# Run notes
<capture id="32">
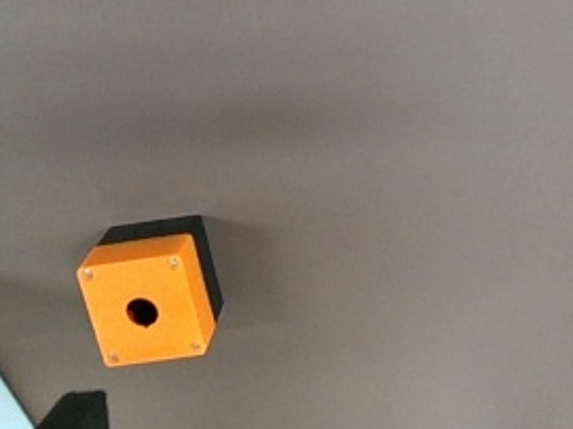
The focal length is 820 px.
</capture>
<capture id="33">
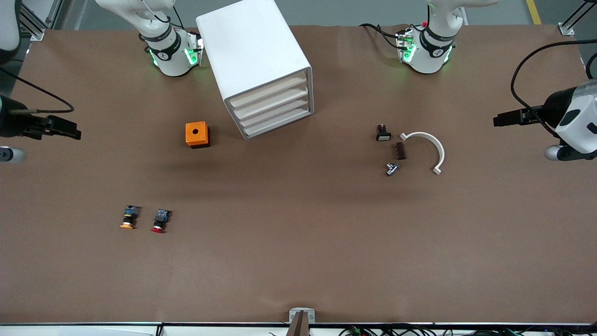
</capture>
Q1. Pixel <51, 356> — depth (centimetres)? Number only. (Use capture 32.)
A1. 68.4

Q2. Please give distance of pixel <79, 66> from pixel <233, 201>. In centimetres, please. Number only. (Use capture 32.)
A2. 14.3

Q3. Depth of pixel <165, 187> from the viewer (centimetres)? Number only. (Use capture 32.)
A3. 61.1

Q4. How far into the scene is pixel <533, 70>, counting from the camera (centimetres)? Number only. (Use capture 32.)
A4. 54.0

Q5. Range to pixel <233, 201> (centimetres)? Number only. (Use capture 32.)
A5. 61.0

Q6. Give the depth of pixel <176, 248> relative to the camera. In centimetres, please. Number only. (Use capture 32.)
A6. 57.3

